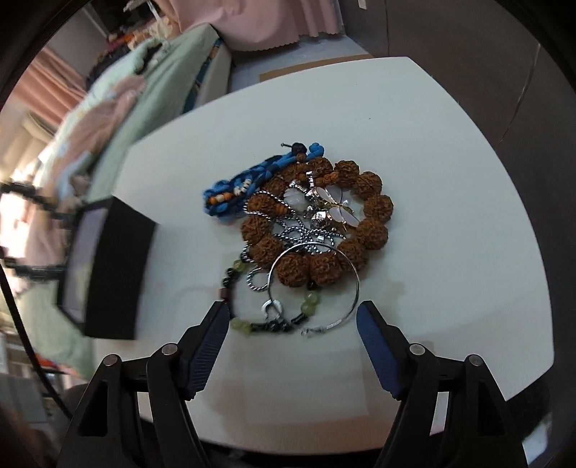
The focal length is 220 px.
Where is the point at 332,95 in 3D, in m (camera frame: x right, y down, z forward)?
(0.040, -0.151, 0.180)

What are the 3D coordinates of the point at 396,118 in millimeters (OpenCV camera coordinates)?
(90, -112, 152)

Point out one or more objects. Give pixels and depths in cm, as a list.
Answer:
- counter [432, 180]: 12.9 cm
- white table [450, 187]: 12.3 cm
- black box [108, 266]: 13.7 cm

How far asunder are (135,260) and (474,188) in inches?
11.27

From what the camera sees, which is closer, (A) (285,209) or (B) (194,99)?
(A) (285,209)

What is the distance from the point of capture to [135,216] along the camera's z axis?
16.4cm

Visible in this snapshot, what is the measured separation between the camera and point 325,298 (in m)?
0.128

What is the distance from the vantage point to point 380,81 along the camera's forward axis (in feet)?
0.560

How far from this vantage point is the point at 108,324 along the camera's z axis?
0.432 feet

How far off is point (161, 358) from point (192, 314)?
0.290 feet

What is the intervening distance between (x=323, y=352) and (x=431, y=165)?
0.488ft

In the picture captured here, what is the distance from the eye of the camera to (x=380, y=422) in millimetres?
92

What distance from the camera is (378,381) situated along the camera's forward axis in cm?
10.2

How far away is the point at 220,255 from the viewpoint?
0.157 meters

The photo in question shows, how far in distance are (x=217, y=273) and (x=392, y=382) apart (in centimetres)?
13.1

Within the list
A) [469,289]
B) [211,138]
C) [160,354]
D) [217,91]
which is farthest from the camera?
[217,91]

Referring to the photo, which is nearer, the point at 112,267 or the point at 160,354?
the point at 160,354

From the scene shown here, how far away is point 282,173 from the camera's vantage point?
14.5 centimetres
